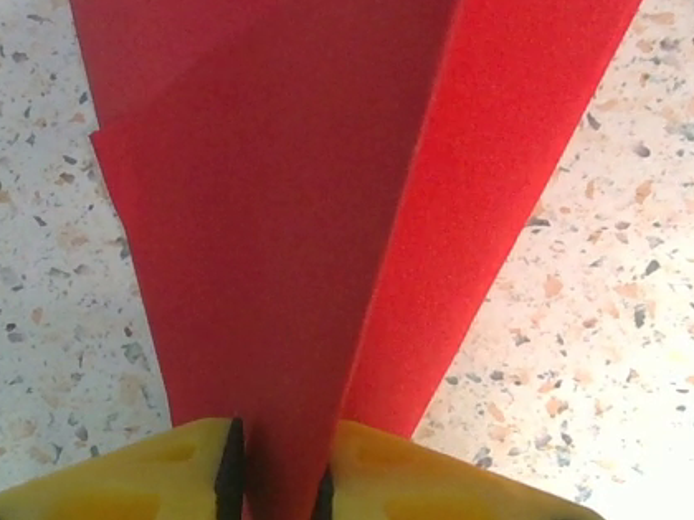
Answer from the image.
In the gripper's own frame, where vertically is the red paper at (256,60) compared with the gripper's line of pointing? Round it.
Offset is 5 cm up.
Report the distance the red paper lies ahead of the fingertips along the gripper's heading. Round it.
Close to 4 cm.
